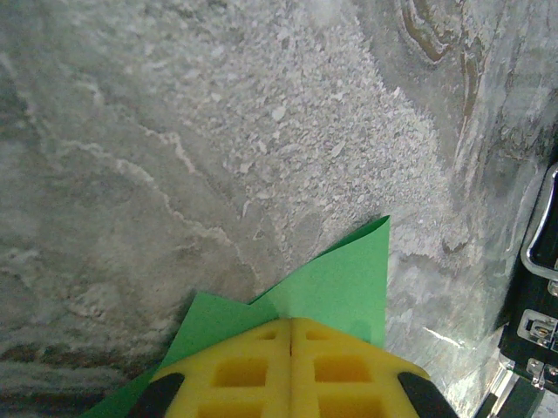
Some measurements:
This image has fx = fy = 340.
The distance between the lens and the spot at pixel (438, 295) is 7.1 inches.
The distance between the lens and the spot at pixel (363, 26) is 3.3 inches.
The distance between the lens and the spot at pixel (501, 193) is 8.4 inches.
The distance between the lens and the spot at pixel (187, 219) is 2.5 inches.
